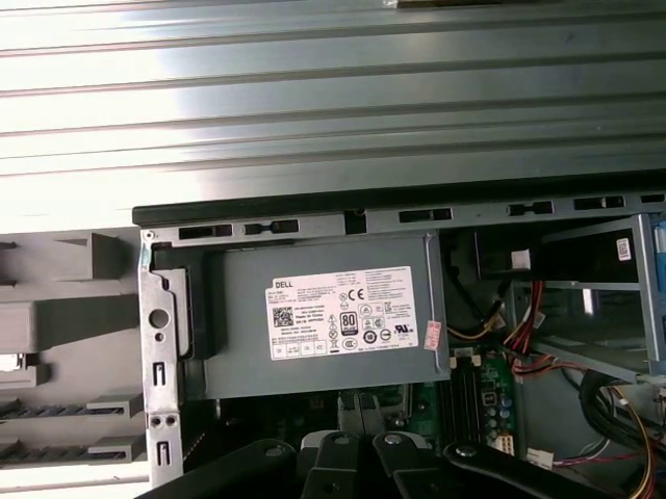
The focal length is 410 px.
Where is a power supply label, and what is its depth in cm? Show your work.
Pixel: (346, 312)
Edges: (267, 320), (413, 306)
Size in the image = sqrt((413 - 267)**2 + (320 - 306)**2) = 147 px
Physical size ~ 7.7 cm
Distance = focal length * physical size / size in the image = 410 * 7.7 / 147 = 21.5 cm
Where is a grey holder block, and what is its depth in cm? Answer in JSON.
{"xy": [35, 326], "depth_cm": 22.8}
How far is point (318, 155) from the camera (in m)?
0.383
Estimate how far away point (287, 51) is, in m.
0.388
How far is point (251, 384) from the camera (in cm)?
21.3
